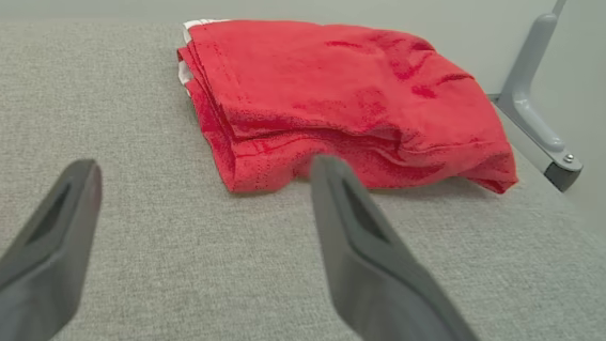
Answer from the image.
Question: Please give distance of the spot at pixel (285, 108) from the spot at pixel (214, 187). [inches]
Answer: around 2.3 inches

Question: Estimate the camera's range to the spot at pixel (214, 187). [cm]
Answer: around 28.0 centimetres

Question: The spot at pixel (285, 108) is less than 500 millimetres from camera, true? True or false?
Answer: true

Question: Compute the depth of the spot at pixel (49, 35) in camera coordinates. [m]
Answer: around 0.361 metres

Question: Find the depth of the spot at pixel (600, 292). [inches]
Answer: around 11.8 inches

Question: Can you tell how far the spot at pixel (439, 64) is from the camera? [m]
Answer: around 0.356 metres

